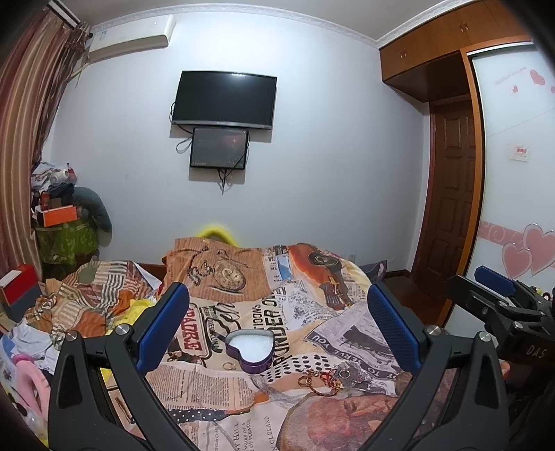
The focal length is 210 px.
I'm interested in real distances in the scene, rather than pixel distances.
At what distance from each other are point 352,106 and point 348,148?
15.78 inches

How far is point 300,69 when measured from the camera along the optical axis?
4.664 ft

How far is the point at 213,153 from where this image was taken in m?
1.368

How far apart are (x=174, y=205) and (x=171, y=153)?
38.8 centimetres

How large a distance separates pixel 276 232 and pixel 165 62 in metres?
1.700

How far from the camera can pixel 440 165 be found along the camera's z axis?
5.412ft

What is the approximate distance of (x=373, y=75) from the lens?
155.8cm

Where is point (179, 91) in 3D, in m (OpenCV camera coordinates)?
(-0.715, -0.955, 1.201)

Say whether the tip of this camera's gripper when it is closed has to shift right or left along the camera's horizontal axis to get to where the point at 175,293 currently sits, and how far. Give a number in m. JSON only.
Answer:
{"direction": "left", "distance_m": 0.053}

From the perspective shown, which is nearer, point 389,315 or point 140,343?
point 140,343

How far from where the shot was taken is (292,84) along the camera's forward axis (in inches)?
56.73

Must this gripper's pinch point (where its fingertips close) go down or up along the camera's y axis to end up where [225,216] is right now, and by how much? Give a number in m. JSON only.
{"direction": "up", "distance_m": 0.089}

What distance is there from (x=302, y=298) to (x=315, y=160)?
1275 millimetres

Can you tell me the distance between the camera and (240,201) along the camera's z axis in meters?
1.561

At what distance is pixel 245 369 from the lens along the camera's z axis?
0.322 m

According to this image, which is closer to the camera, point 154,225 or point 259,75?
point 259,75

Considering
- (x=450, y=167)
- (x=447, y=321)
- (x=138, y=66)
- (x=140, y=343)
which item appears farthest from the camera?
(x=450, y=167)

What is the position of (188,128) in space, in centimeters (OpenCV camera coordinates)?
(-65.3, -69.1, 135.2)

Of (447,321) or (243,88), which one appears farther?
(243,88)

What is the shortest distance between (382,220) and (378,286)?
2.035m

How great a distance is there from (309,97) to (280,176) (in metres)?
0.705

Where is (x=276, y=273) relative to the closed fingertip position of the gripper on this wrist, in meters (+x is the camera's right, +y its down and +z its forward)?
(-0.007, 0.176, 0.747)

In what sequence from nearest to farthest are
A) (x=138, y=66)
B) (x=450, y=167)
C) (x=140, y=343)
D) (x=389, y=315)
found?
(x=140, y=343) < (x=389, y=315) < (x=138, y=66) < (x=450, y=167)

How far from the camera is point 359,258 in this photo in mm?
1927

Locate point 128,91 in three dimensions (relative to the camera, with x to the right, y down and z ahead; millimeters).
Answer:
(-1203, -1058, 1139)

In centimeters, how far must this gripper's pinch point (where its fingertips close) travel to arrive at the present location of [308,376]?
26.6

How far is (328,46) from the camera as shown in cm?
140.8
